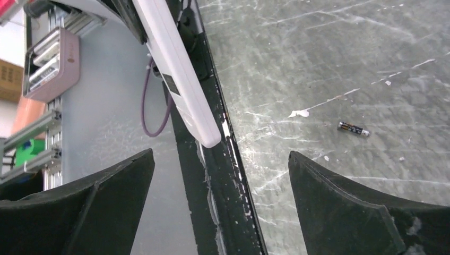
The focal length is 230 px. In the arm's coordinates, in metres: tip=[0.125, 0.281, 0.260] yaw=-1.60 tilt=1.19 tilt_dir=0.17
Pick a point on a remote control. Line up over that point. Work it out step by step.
Remote control: at (177, 79)
Where the gripper would land: (294, 176)
Gap right in the picture ≈ -0.031 m
Gap up in the picture ≈ 0.055 m
Picture right, in the arm's axes = (cos(yaw), sin(yaw)) = (cos(-1.60), sin(-1.60)) = (-0.029, -1.000)
Picture up, in the arm's axes = (-sin(yaw), cos(yaw)) = (1.000, -0.029)
Move = gap right · picture right + gap up · picture up = -0.031 · (-0.029, -1.000) + 0.055 · (1.000, -0.029) = (0.056, 0.029) m
Target = tip + move = (0.125, 0.281) + (0.056, 0.029) = (0.181, 0.310) m
Length of the move = √(0.056² + 0.029²) = 0.063 m
Already lined up (within 0.02 m)? 0.063 ≥ 0.02, so no
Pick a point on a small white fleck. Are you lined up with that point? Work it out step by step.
Small white fleck: at (299, 112)
Where the gripper would land: (294, 176)
Gap right in the picture ≈ 0.016 m
Gap up in the picture ≈ 0.104 m
Picture right, in the arm's axes = (cos(yaw), sin(yaw)) = (cos(-1.60), sin(-1.60)) = (-0.029, -1.000)
Picture up, in the arm's axes = (-sin(yaw), cos(yaw)) = (1.000, -0.029)
Move = gap right · picture right + gap up · picture up = 0.016 · (-0.029, -1.000) + 0.104 · (1.000, -0.029) = (0.104, -0.019) m
Target = tip + move = (0.125, 0.281) + (0.104, -0.019) = (0.229, 0.262) m
Length of the move = √(0.104² + (-0.019)²) = 0.106 m
Lined up (within 0.02 m)? 0.106 ≥ 0.02, so no
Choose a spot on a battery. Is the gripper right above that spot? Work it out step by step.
Battery: at (352, 129)
Where the gripper would land: (294, 176)
Gap right in the picture ≈ 0.091 m
Gap up in the picture ≈ 0.065 m
Picture right, in the arm's axes = (cos(yaw), sin(yaw)) = (cos(-1.60), sin(-1.60)) = (-0.029, -1.000)
Picture up, in the arm's axes = (-sin(yaw), cos(yaw)) = (1.000, -0.029)
Move = gap right · picture right + gap up · picture up = 0.091 · (-0.029, -1.000) + 0.065 · (1.000, -0.029) = (0.062, -0.093) m
Target = tip + move = (0.125, 0.281) + (0.062, -0.093) = (0.187, 0.188) m
Length of the move = √(0.062² + (-0.093)²) = 0.112 m
Lined up (within 0.02 m)? 0.112 ≥ 0.02, so no
